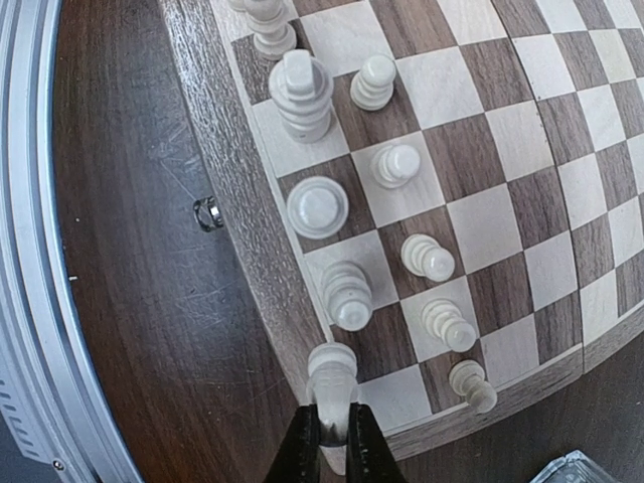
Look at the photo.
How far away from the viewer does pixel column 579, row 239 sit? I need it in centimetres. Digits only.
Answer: 13.1
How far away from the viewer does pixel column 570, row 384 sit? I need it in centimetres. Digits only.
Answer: 16.9
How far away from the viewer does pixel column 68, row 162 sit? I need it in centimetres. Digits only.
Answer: 14.6
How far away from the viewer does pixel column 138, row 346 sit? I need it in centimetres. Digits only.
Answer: 15.8
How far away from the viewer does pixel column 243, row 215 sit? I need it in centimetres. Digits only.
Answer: 12.8
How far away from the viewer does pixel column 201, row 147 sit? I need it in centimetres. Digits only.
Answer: 12.5
